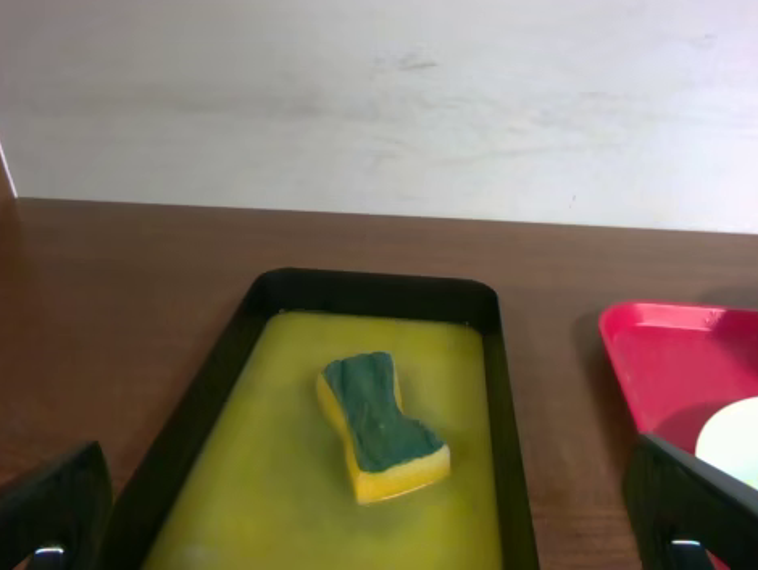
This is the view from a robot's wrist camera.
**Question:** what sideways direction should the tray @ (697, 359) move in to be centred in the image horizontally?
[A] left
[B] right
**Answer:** [A] left

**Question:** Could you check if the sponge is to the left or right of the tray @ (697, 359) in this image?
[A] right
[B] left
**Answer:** [B] left

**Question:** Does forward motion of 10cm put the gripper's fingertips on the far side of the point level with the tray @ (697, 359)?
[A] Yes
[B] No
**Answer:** [B] No

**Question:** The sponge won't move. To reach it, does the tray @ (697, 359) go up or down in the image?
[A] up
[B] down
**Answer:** [B] down

